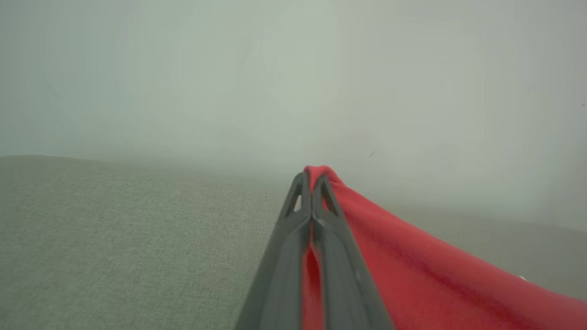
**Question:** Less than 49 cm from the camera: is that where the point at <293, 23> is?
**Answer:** yes

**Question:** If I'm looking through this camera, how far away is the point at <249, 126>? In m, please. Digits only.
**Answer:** 0.446

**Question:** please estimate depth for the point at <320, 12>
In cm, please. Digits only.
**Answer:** 35.6

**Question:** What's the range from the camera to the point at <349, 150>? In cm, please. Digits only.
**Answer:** 47.7

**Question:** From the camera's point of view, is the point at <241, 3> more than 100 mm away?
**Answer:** yes

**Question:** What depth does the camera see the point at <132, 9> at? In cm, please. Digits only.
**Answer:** 34.7

